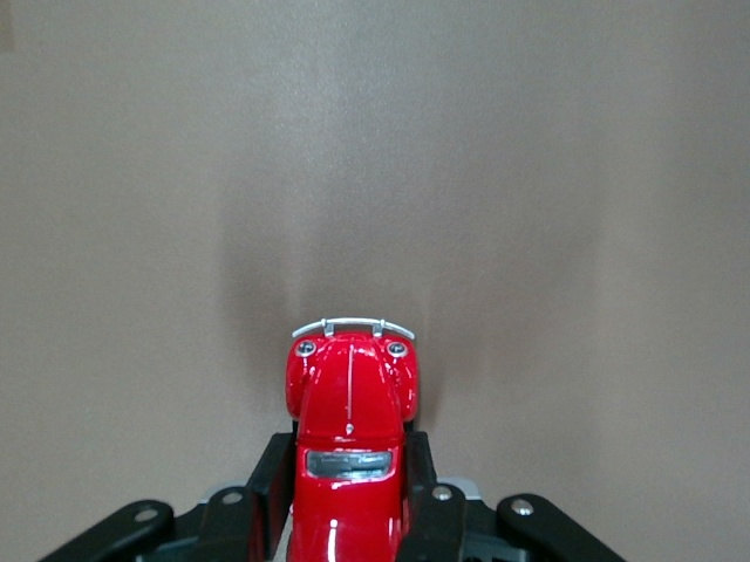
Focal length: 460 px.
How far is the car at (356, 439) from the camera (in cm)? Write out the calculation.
True size ≈ 3.2 cm
Edges: (297, 439), (403, 439)
Size in pixels = 403 - 297 = 106 px
Depth = focal length × true size / size in pixels = 460 × 3.2 / 106 = 13.9 cm
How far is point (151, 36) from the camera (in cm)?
15.9
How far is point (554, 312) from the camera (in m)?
0.16
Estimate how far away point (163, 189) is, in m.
0.16
